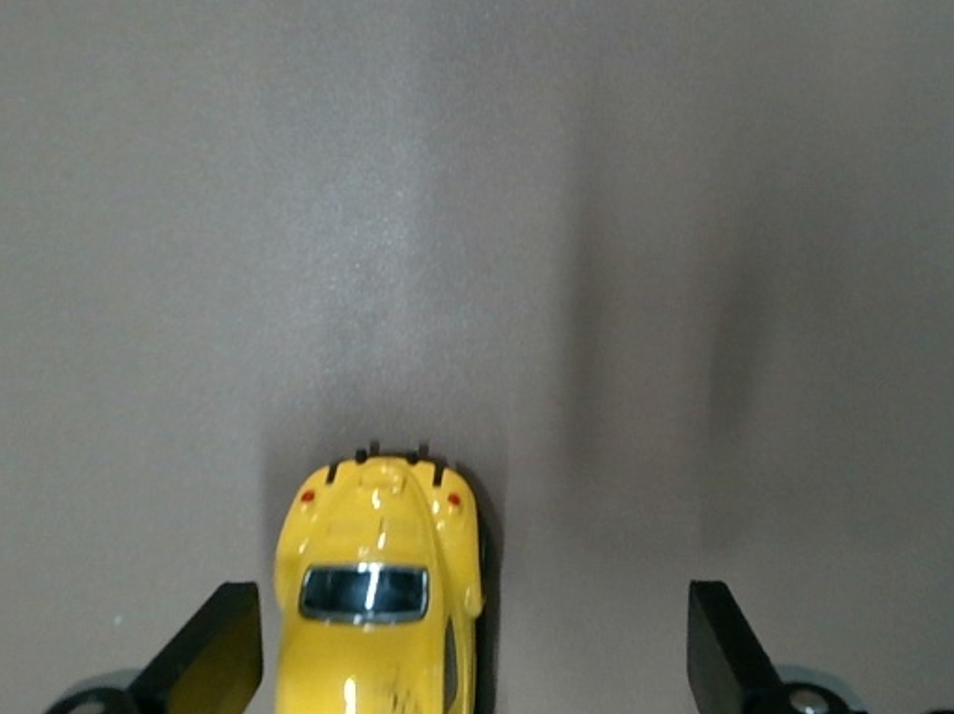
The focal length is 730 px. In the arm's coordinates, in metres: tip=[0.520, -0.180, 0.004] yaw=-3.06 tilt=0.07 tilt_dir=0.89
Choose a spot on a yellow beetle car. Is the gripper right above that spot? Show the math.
Yellow beetle car: pixel (380, 612)
Going straight down, the gripper lands at: (476, 596)
Error right in the image ≈ -0.016 m
Error up in the image ≈ 0.007 m (measured parallel to the ground, though from here the point appears below the landing spot)
Image right, in the arm's axes = (cos(yaw), sin(yaw)) = (cos(-3.06), sin(-3.06)) = (-0.997, -0.082)
Image up, in the arm's axes = (-sin(yaw), cos(yaw)) = (0.082, -0.997)
Move = error right * image right + error up * image up = -0.016 * (-0.997, -0.082) + 0.007 * (0.082, -0.997) = (0.017, -0.006) m
New position = tip + move = (0.520, -0.180) + (0.017, -0.006) = (0.537, -0.186) m
Length of the move = sqrt(0.017^2 + (-0.006)^2) = 0.018 m
Lined up (within 0.02 m)? 0.018 < 0.02, so yes
